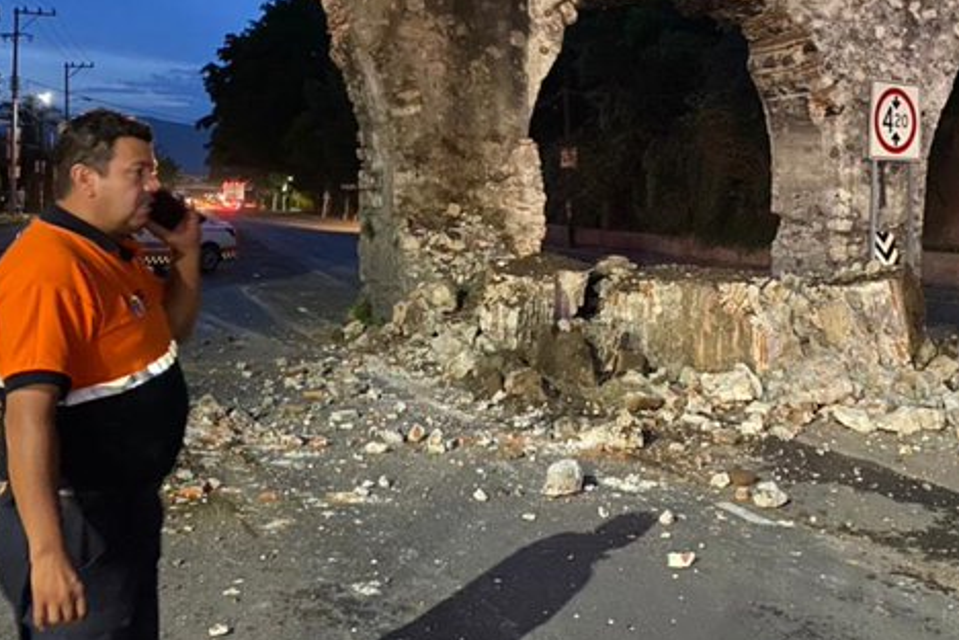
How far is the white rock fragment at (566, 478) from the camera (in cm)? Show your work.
Opposite edges: (544, 478), (585, 478)
True size ≈ 18.4 cm
Apparent size = 585 − 544 = 41 px
Focal length ≈ 1000 px
Distance = focal length × true size ÷ apparent size = 1000 × 18.4 ÷ 41 = 448.8 cm
